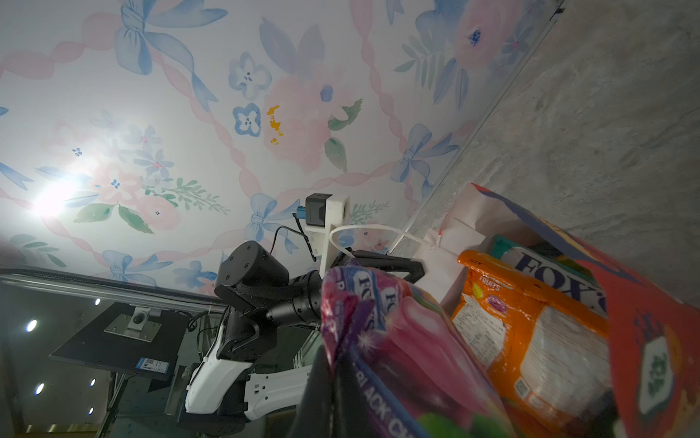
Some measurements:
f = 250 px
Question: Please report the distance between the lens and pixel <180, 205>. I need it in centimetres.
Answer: 56.1 centimeters

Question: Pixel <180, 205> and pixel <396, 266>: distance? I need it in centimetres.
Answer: 51.4 centimeters

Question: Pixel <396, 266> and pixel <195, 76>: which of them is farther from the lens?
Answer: Pixel <195, 76>

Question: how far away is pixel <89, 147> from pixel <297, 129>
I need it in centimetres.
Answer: 39.1 centimeters

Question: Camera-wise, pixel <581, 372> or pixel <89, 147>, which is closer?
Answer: Pixel <581, 372>

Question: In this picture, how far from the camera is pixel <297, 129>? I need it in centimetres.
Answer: 52.5 centimeters

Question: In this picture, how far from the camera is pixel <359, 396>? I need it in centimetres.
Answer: 6.7 centimeters

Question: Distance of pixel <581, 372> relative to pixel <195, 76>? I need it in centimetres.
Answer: 59.8 centimeters

